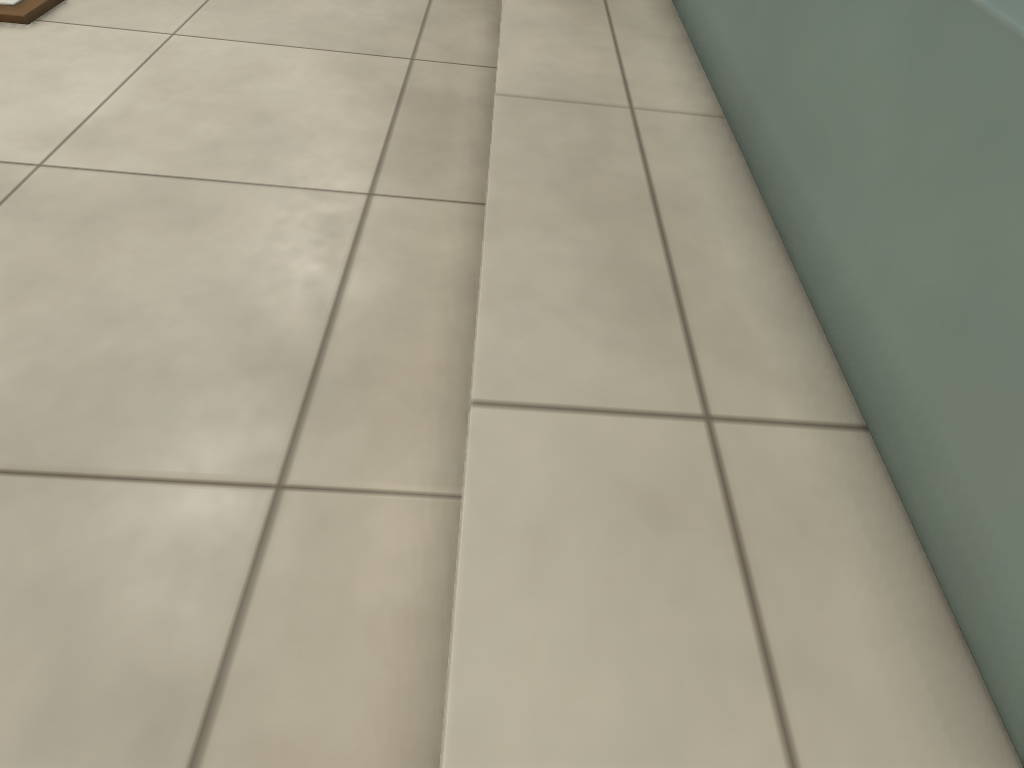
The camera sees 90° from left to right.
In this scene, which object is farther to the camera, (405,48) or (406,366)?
(405,48)

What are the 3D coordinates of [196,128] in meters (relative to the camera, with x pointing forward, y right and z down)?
(0.614, -0.377, -0.306)

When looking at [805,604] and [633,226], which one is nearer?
[805,604]

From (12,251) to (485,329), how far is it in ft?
1.577

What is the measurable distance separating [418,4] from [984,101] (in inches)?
37.12

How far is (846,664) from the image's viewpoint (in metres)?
0.212

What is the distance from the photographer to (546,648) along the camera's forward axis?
205 mm

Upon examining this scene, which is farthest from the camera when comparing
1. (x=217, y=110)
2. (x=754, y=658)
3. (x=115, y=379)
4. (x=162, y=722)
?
(x=217, y=110)

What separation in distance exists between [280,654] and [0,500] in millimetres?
221

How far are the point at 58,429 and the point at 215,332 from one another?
126 millimetres

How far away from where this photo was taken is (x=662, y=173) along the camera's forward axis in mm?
422

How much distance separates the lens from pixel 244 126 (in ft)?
2.053

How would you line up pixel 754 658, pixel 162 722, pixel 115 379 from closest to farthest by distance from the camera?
pixel 754 658 < pixel 162 722 < pixel 115 379

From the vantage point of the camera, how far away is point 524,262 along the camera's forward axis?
342 millimetres

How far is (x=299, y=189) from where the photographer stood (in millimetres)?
562

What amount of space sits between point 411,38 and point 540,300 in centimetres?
72.4

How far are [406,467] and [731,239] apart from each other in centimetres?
29.2

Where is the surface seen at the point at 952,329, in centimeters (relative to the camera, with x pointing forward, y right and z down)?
(23.6, 20.3, -2.5)

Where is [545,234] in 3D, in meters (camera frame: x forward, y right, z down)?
(0.361, 0.024, -0.105)

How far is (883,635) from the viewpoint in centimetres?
22.0

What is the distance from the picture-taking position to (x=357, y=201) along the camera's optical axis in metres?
0.558

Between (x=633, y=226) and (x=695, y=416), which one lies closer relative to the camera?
(x=695, y=416)

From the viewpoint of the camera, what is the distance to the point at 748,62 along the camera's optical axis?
0.450 metres
